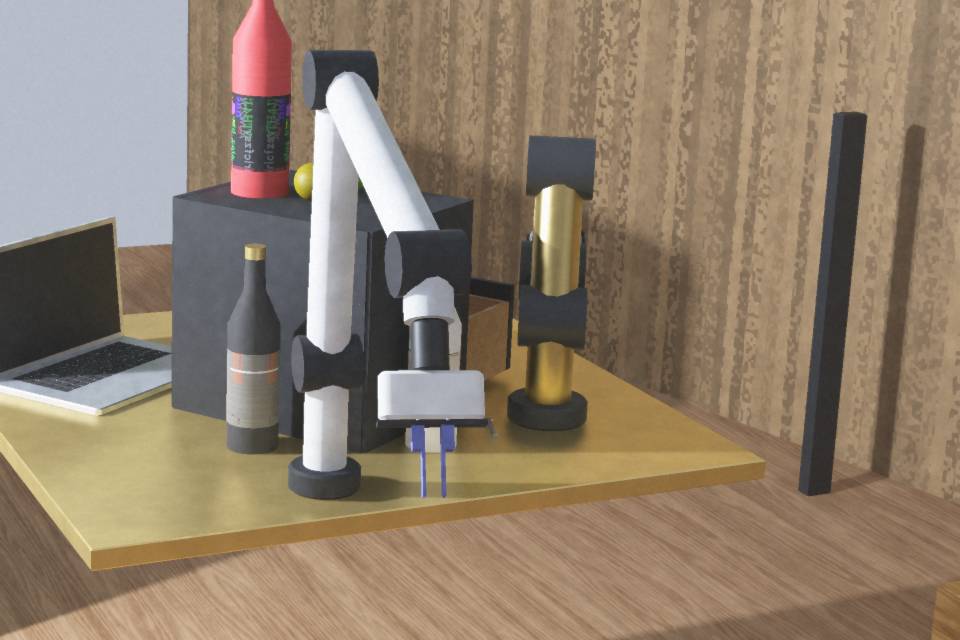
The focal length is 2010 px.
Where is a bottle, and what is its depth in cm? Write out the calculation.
Position in the image: (253, 363)
Edge pixels: (251, 453), (255, 244)
Size in the image = √((255 - 251)² + (453 - 244)²) = 209 px
Real size ≈ 30.5 cm
Depth = focal length × real size / size in the image = 2010 × 30.5 / 209 = 293.3 cm
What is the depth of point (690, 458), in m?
2.99
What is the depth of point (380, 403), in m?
2.29
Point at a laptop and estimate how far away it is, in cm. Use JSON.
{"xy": [73, 324], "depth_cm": 331.2}
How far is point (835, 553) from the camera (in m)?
4.98
